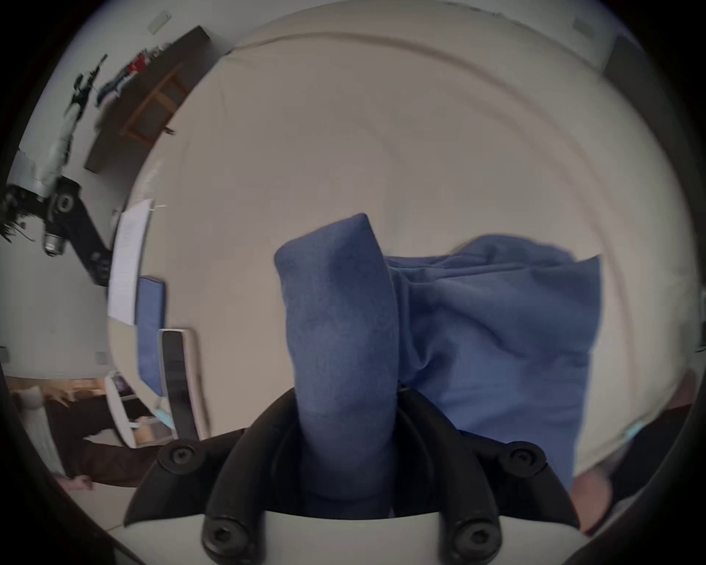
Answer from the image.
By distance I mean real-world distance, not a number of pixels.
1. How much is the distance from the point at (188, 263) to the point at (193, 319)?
The point at (188, 263) and the point at (193, 319) are 5.9cm apart.
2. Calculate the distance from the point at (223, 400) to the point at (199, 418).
The Euclidean distance from the point at (223, 400) to the point at (199, 418) measures 5.1cm.
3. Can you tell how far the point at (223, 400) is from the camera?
The depth of the point at (223, 400) is 15.8cm.
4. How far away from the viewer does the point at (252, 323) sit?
The depth of the point at (252, 323) is 15.9cm.
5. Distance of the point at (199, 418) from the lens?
The distance from the camera to the point at (199, 418) is 15.4cm.
